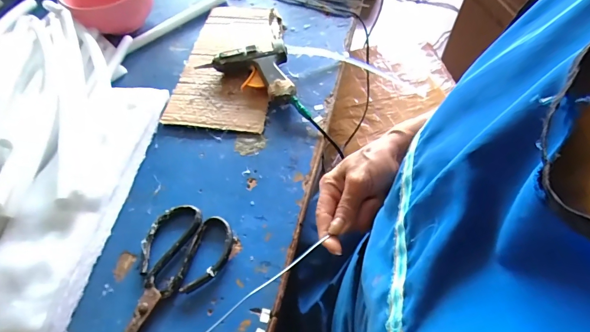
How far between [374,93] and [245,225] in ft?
1.635

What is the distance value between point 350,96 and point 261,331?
57.1 cm

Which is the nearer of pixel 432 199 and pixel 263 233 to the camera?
pixel 432 199

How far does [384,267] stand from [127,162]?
0.339m

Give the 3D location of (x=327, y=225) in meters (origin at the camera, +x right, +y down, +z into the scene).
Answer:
(0.031, 0.057, 0.333)

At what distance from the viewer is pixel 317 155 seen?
0.444m

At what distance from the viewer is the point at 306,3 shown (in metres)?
0.618

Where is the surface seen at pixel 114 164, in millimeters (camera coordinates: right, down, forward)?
(-222, -2, 418)

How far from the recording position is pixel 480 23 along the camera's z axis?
3.547 ft

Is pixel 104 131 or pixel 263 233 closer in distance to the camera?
pixel 263 233

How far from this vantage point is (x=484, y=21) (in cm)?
106.6

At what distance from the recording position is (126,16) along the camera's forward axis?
0.572m

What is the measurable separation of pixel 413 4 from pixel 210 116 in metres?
1.389

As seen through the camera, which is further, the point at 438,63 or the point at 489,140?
the point at 438,63

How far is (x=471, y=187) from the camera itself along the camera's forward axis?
18.7 cm

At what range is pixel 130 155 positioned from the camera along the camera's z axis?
43.2 centimetres

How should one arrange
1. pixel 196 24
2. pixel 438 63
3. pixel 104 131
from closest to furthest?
pixel 104 131 → pixel 196 24 → pixel 438 63

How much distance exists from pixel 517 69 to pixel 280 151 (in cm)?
28.3

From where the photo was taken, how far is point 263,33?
58.8cm

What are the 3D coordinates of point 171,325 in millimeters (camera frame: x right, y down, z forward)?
(-123, 158, 341)

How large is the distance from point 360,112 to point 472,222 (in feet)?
1.960

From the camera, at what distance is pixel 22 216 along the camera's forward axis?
1.208 feet

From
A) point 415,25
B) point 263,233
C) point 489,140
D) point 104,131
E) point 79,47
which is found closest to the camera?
point 489,140
